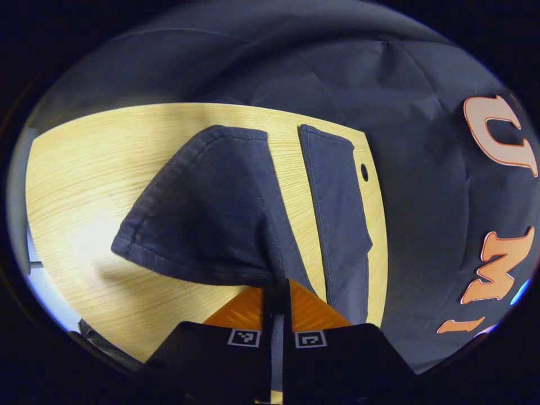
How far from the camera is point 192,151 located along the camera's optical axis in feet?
0.445

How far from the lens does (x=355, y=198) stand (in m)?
0.382

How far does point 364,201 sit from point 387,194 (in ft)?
0.735

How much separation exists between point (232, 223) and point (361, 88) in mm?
709

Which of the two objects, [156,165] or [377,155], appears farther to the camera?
[377,155]

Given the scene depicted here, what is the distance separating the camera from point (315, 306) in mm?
89

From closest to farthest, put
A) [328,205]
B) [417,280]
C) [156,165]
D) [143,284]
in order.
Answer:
[143,284]
[156,165]
[328,205]
[417,280]

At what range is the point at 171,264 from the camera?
113mm

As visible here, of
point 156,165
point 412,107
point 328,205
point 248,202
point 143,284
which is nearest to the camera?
point 143,284

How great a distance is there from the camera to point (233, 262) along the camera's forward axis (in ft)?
0.452

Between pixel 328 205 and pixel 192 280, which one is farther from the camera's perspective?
pixel 328 205

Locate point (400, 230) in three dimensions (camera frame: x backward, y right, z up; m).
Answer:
(-0.551, 0.498, -0.121)

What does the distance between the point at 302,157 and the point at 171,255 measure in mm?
227

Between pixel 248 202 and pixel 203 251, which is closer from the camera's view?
pixel 203 251

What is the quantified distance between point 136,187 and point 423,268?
843mm

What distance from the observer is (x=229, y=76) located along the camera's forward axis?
55.8cm

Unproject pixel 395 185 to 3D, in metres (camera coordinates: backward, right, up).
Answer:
(-0.541, 0.455, 0.073)

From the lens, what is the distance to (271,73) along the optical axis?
54.0 centimetres

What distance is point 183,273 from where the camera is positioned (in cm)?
11.8

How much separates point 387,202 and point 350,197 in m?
0.350

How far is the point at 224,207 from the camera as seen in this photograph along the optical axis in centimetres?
14.7

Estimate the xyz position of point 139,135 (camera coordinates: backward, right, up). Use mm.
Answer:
(-116, -114, 67)

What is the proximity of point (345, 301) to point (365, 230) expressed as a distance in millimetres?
205
